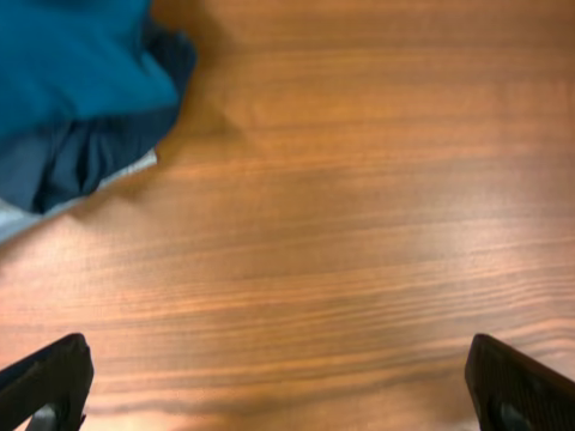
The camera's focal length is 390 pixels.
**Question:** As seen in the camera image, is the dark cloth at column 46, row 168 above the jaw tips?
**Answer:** Yes

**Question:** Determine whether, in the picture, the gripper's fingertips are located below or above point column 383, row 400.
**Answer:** Above

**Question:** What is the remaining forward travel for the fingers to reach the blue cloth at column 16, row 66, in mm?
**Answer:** 237

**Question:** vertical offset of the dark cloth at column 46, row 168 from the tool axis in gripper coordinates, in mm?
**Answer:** 37 down

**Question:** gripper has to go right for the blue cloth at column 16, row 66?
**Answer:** No

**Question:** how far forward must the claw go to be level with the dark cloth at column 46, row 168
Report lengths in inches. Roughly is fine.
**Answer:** 10

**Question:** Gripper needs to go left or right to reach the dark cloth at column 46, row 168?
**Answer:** left

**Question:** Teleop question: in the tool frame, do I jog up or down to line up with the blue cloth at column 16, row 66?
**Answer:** up

